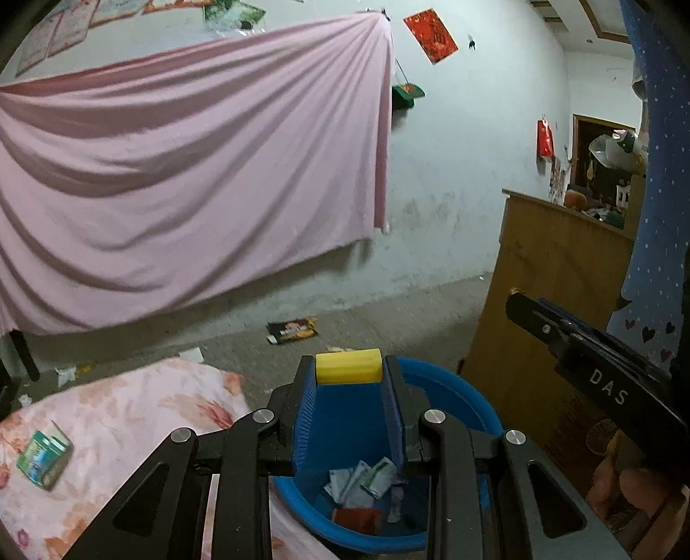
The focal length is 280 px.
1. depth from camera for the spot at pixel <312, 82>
847 mm
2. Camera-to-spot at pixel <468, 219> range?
1635 mm
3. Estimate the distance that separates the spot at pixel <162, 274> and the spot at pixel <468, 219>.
1694 mm
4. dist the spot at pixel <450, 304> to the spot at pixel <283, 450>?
1570 mm
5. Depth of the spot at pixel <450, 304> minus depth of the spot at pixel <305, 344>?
397 mm
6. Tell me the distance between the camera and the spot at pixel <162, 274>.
793 mm
